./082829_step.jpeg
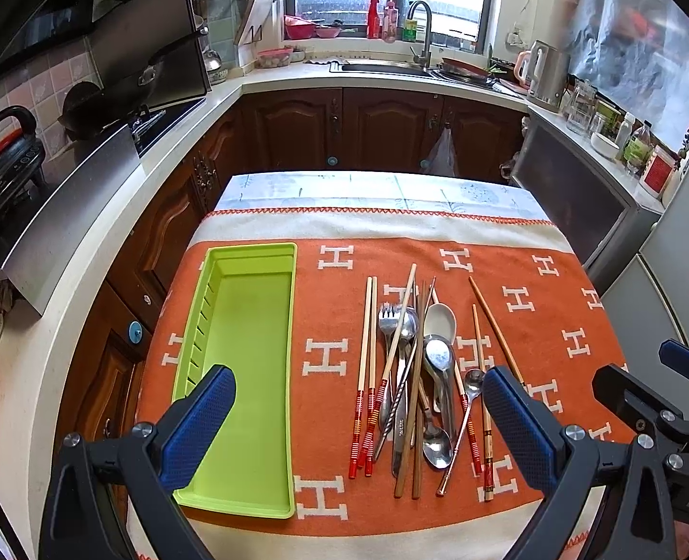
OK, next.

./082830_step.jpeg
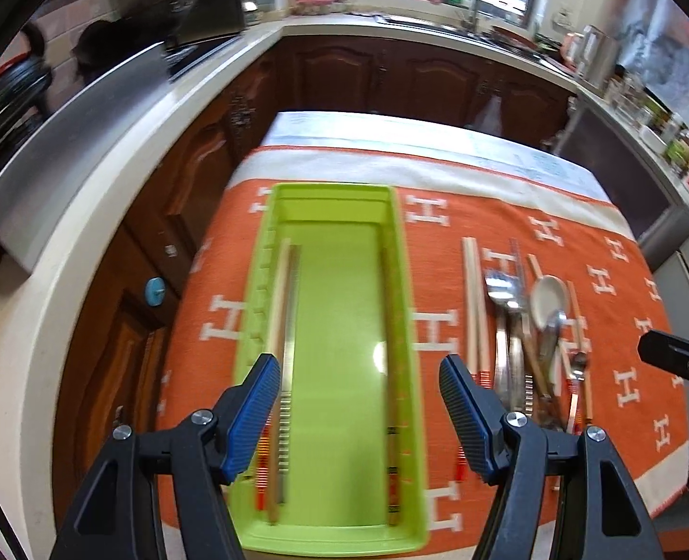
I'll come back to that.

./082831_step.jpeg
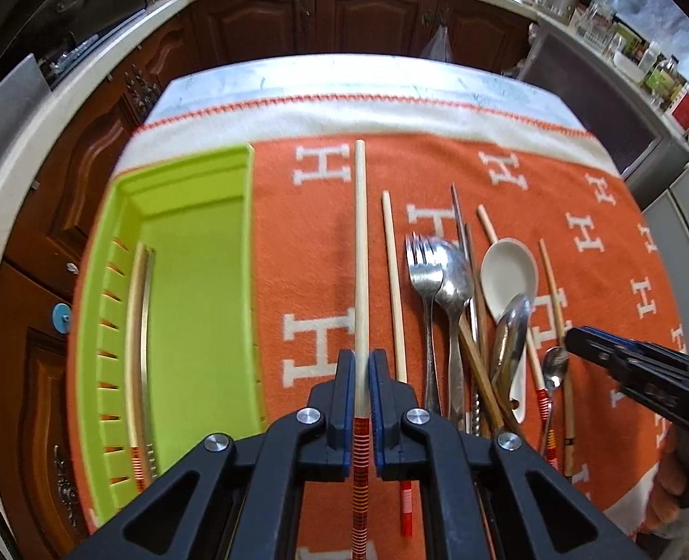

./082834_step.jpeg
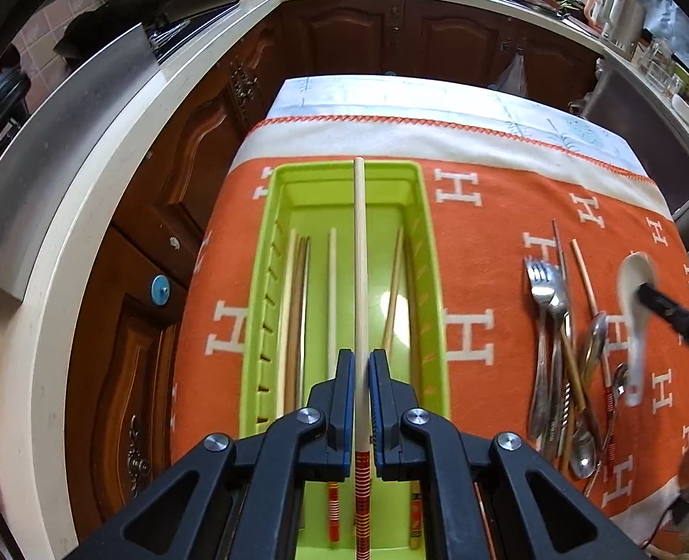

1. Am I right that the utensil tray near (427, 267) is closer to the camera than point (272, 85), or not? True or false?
True.
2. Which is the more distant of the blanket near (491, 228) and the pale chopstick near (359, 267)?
The blanket.
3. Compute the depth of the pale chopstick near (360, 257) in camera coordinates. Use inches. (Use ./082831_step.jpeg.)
5.6 in.
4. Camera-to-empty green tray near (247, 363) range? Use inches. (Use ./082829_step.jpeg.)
11.9 in.
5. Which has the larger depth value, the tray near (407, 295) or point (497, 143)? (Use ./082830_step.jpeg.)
Point (497, 143).
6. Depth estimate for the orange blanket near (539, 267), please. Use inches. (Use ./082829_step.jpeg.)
16.0 in.
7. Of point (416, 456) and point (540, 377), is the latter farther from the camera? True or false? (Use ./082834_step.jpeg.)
True.
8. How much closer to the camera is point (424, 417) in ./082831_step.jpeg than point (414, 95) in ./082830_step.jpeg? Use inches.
30.3 in.
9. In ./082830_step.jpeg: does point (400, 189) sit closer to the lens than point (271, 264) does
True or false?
False.
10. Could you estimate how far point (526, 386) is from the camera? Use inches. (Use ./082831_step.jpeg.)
6.5 in.
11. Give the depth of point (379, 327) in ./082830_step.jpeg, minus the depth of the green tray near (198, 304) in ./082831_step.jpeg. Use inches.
2.5 in.
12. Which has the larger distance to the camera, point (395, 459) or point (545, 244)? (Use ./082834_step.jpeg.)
Point (545, 244).
